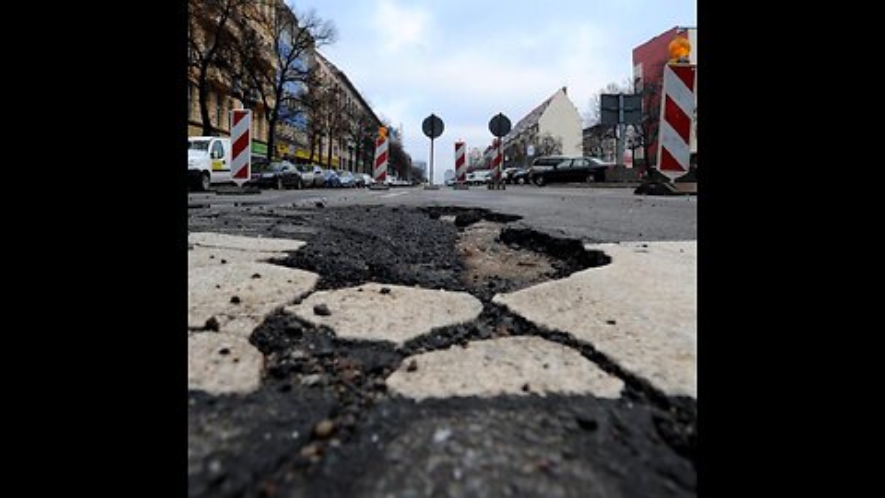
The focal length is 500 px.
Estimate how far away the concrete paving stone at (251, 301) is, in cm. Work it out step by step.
Edge pixels: (187, 279), (318, 279)
Physical size ≈ 31.6 cm
Size in the image = 318 - 187 = 131 px
Distance = focal length · physical size / size in the image = 500 · 31.6 / 131 = 120.6 cm
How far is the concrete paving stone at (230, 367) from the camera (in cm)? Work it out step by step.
Edge pixels: (187, 363), (264, 363)
Physical size ≈ 11.9 cm
Size in the image = 264 - 187 = 77 px
Distance = focal length · physical size / size in the image = 500 · 11.9 / 77 = 77.3 cm
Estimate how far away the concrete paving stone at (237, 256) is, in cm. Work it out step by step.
Edge pixels: (187, 262), (286, 253)
Physical size ≈ 33.5 cm
Size in the image = √((286 - 187)² + (262 - 253)²) = 99 px
Distance = focal length · physical size / size in the image = 500 · 33.5 / 99 = 169.2 cm
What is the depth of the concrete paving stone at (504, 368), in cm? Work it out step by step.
Edge pixels: (385, 383), (624, 381)
Physical size ≈ 37.6 cm
Size in the image = √((624 - 385)² + (383 - 381)²) = 239 px
Distance = focal length · physical size / size in the image = 500 · 37.6 / 239 = 78.7 cm
